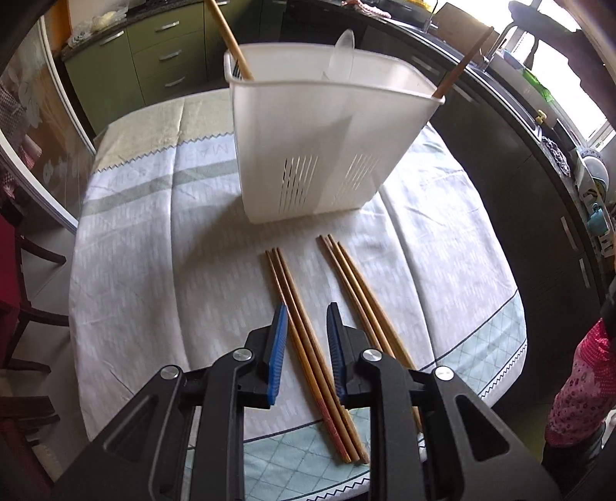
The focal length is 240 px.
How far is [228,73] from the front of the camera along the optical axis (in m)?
0.090

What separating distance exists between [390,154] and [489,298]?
24.7cm

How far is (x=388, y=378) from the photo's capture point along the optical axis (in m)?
0.065

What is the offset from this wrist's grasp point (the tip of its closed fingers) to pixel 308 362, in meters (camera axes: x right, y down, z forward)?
(0.002, 0.061, 0.061)

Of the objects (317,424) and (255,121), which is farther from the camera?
(317,424)

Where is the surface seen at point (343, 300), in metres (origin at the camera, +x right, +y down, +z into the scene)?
(0.035, 0.045, 0.220)

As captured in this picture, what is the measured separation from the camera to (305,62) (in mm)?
128

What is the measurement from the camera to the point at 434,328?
223 millimetres

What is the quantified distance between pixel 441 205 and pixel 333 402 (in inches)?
11.15

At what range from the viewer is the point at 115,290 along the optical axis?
18.3cm

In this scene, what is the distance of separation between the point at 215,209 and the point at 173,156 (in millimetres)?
109

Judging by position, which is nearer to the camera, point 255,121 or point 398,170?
point 255,121

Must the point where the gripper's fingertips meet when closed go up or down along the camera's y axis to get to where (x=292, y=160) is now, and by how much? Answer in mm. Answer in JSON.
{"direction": "up", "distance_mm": 98}

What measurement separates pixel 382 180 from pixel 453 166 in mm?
232

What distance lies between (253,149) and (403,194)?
21.7 centimetres

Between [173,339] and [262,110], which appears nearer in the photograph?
[262,110]

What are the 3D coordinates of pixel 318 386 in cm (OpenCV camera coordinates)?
(1.2, 11.9, 18.7)

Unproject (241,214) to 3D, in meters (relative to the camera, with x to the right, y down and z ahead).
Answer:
(-0.066, -0.039, 0.235)

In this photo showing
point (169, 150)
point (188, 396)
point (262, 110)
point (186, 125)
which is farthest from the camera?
point (186, 125)

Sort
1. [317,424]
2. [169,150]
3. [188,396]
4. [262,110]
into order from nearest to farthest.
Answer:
[188,396] < [262,110] < [317,424] < [169,150]

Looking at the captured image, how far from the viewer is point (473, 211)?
302mm

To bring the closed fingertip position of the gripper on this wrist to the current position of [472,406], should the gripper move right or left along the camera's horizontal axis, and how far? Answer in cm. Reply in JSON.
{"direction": "right", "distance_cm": 5.0}

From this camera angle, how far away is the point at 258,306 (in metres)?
0.206

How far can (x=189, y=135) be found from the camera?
10.52 inches

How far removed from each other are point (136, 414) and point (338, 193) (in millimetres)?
213

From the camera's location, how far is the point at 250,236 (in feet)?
0.749

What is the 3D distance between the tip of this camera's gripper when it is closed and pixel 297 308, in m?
0.080
